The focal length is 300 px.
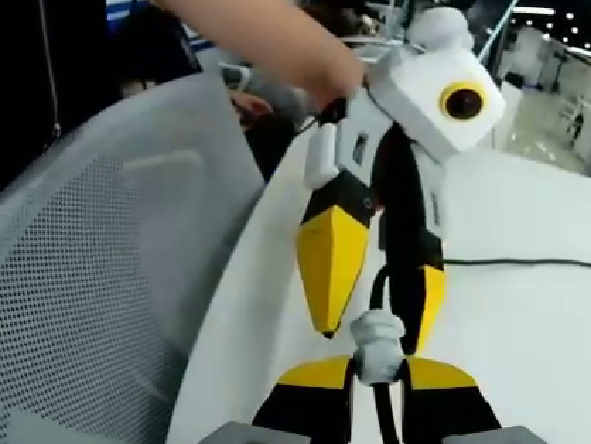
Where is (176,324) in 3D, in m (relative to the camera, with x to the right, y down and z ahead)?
(-0.108, 0.088, 0.238)

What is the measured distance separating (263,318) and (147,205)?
140 mm

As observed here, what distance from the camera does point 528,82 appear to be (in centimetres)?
366.7

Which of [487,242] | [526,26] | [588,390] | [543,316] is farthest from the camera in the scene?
[526,26]

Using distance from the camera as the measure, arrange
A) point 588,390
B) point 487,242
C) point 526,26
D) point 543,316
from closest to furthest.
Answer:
1. point 588,390
2. point 543,316
3. point 487,242
4. point 526,26

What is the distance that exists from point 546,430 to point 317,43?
0.394 m

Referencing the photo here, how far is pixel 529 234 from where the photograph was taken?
32.8cm

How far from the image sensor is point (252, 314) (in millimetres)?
250

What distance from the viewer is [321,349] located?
22.3cm

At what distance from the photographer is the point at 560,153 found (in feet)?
8.691

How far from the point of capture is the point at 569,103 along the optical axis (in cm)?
302.5

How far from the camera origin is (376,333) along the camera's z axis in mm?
106

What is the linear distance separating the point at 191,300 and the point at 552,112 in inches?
217.34

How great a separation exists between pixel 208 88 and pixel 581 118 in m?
4.838

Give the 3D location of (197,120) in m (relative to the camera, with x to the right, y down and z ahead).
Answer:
(-0.111, -0.106, 0.301)

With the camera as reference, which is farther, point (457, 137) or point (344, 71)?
point (344, 71)

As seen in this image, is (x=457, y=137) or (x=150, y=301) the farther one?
(x=150, y=301)

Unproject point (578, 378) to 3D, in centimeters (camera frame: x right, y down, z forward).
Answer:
(25.6, 16.0, 15.8)

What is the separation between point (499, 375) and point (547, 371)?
0.188 ft

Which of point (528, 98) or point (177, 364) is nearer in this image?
point (177, 364)

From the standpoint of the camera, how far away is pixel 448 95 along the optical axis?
5.57 inches

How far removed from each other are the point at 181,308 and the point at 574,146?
15.681 feet

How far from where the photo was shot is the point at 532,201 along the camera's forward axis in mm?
393
